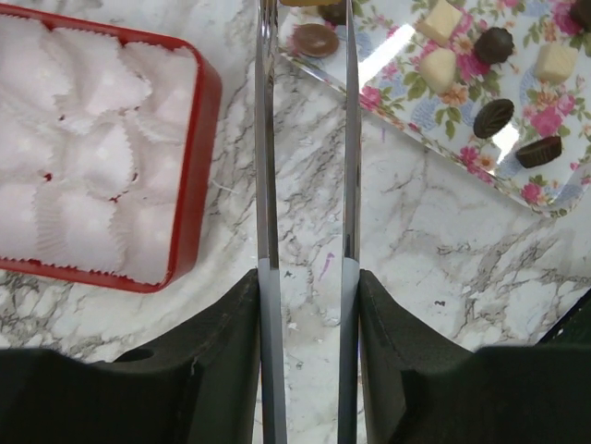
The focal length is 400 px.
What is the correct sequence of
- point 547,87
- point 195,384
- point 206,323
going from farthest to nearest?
point 547,87
point 206,323
point 195,384

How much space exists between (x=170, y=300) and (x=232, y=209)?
9.7 centimetres

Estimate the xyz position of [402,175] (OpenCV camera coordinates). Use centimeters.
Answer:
(9.1, -4.0, 33.6)

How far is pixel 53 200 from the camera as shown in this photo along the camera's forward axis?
34.4 centimetres

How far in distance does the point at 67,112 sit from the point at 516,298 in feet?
1.329

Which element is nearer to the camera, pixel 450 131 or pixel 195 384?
pixel 195 384

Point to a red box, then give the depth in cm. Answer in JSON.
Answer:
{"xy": [203, 111], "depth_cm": 30.1}

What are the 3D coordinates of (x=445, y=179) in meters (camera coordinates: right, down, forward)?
(0.129, -0.036, 0.334)

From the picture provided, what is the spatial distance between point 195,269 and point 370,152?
18.2cm

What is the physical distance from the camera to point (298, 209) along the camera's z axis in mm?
345

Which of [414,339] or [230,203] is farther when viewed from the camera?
[230,203]

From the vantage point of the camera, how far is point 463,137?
32.7cm

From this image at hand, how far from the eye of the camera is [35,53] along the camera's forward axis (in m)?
0.320

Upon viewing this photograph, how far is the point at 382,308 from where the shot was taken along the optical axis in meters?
0.101

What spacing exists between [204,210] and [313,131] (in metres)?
0.114

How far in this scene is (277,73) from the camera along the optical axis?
33.5 centimetres

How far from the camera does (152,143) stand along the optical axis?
1.065ft

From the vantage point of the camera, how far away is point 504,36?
0.296 meters
